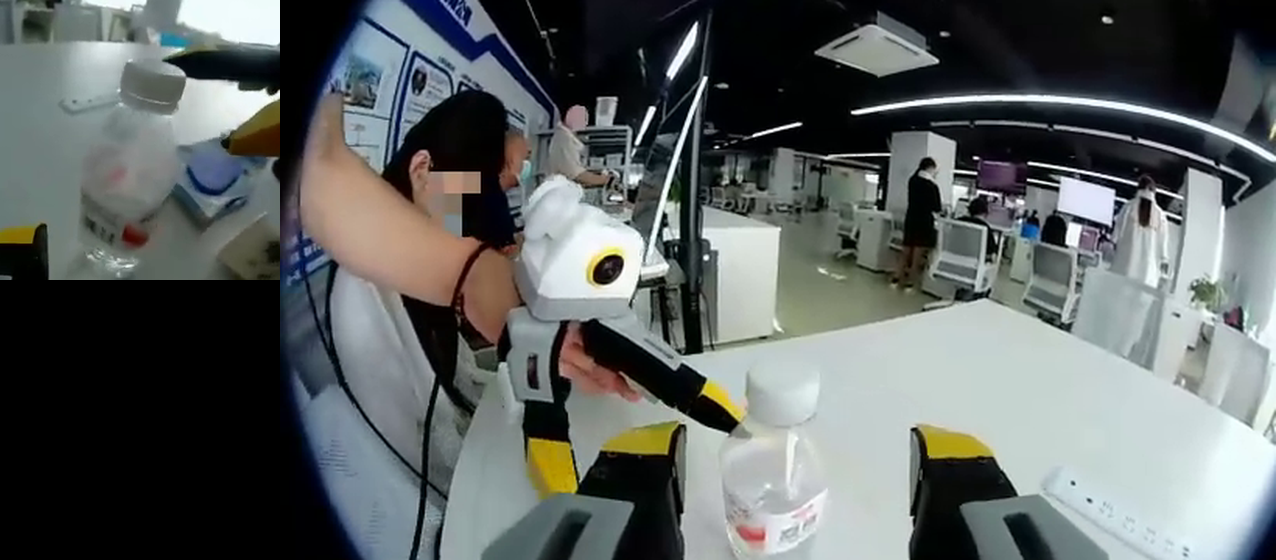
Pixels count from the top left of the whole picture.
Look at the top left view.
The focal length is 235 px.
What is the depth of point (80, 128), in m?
0.372
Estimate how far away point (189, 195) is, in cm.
26.6
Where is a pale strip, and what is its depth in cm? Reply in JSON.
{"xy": [88, 103], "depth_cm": 45.9}
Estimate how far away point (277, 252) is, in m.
0.170
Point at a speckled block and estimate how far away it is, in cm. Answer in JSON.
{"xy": [262, 246], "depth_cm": 17.6}
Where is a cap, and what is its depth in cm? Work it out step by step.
Pixel: (153, 84)
Edges: (120, 77), (183, 93)
Size in the image = √((183 − 120)² + (93 − 77)²) = 65 px
Real size ≈ 3.1 cm
Distance = focal length × real size ÷ size in the image = 235 × 3.1 ÷ 65 = 11.2 cm
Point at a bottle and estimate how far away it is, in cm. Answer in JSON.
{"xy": [118, 177], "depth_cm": 11.9}
